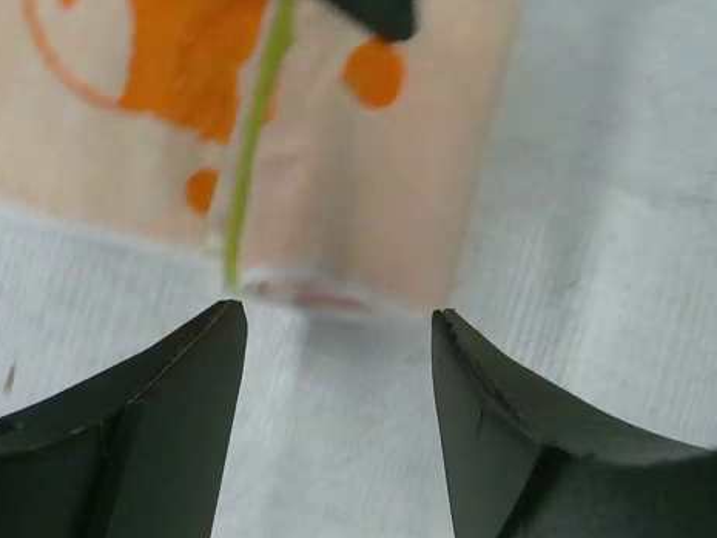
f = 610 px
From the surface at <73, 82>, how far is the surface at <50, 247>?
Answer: 0.069 meters.
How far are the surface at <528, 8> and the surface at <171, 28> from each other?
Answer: 0.140 meters.
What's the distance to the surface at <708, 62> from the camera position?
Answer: 0.230 meters.
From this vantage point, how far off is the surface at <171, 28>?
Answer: 0.237 meters.
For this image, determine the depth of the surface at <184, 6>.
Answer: 0.235 meters.
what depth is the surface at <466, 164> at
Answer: 0.234 meters.
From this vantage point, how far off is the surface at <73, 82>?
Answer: 0.244 meters.
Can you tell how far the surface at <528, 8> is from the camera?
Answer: 0.232 meters.
